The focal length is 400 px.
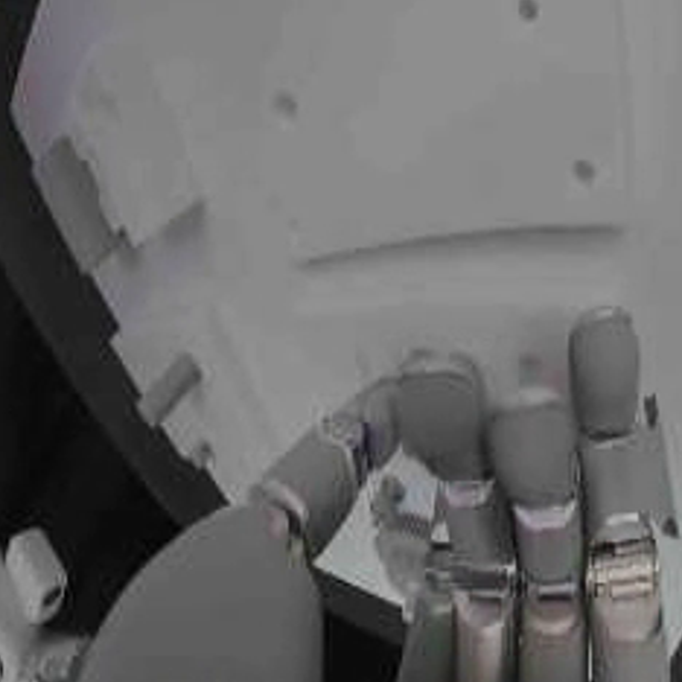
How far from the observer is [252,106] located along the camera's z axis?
0.127 meters

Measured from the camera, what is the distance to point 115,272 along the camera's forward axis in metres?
0.256

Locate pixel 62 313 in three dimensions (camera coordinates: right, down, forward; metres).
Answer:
(-0.310, -0.043, 0.396)

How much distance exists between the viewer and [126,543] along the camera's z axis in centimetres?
124.8

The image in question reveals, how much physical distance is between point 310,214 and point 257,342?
0.259 ft

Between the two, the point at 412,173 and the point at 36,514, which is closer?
the point at 412,173

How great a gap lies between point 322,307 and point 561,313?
0.084 meters

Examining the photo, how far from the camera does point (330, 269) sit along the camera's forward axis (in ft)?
0.480

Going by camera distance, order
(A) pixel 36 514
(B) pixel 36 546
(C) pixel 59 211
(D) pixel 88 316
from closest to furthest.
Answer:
(C) pixel 59 211 < (B) pixel 36 546 < (D) pixel 88 316 < (A) pixel 36 514

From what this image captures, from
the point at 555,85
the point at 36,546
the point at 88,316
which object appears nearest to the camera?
the point at 555,85

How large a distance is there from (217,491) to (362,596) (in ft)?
0.596

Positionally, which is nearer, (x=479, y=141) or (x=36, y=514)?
(x=479, y=141)

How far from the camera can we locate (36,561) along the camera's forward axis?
0.740 ft

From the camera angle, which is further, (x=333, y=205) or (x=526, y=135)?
(x=333, y=205)

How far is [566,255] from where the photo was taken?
9.5 cm

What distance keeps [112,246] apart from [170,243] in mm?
37

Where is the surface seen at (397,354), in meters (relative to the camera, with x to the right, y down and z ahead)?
(0.019, 0.003, 0.136)

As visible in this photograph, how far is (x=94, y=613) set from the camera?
1.105 meters

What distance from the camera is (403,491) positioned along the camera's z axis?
18.9 cm

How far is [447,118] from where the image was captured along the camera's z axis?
9.1cm

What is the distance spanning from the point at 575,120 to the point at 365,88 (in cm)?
5.1

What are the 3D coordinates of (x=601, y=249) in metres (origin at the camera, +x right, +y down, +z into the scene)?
(0.064, -0.022, 0.088)
